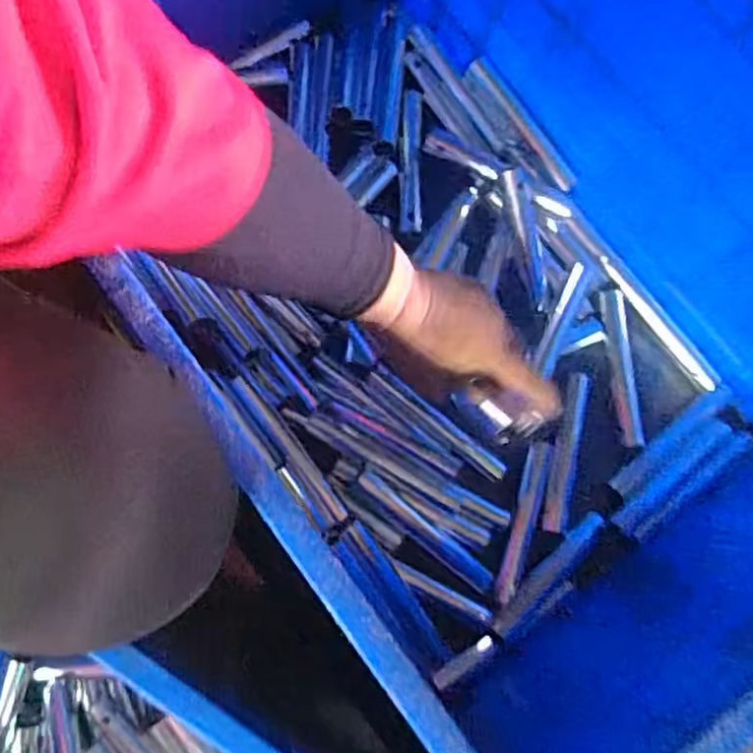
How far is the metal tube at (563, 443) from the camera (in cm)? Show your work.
Opposite edges: (578, 371), (553, 534)
Real size ≈ 14.1 cm
Size in pixels = √((578 − 553)² + (534 − 371)²) = 165 px
Focal length ≈ 660 px
Distance = focal length × real size ÷ size in pixels = 660 × 14.1 ÷ 165 = 56.4 cm
